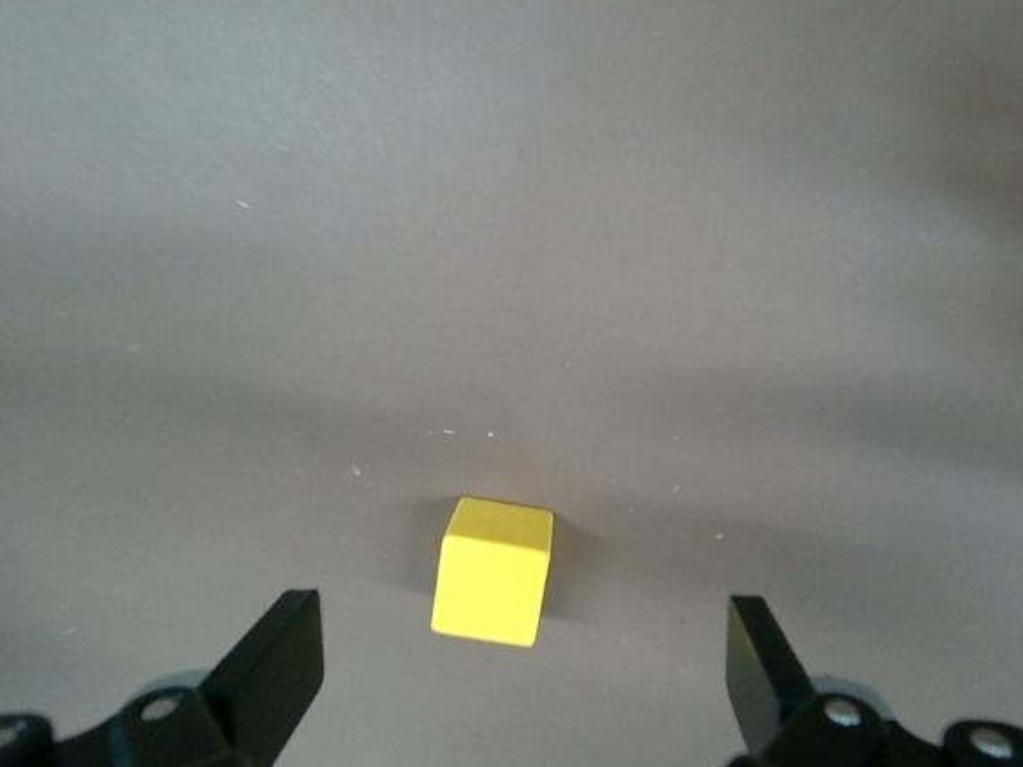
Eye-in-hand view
true width of the block @ 492,569 (mm) = 51
